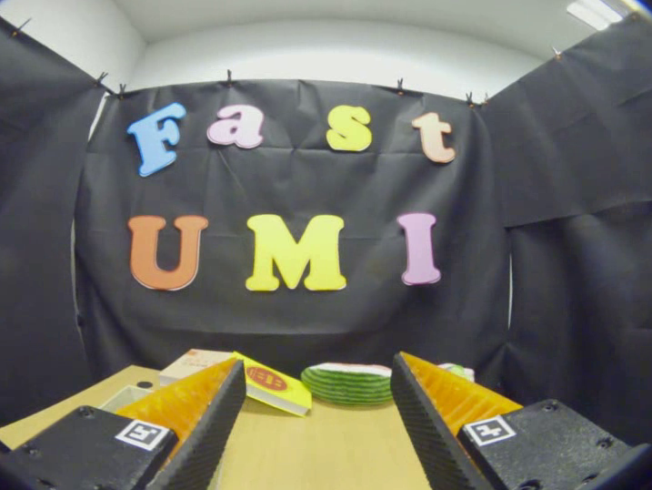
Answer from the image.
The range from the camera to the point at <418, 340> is 1.02 m.
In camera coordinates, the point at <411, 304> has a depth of 1.03 m.
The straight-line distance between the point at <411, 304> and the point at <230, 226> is 0.73 m.
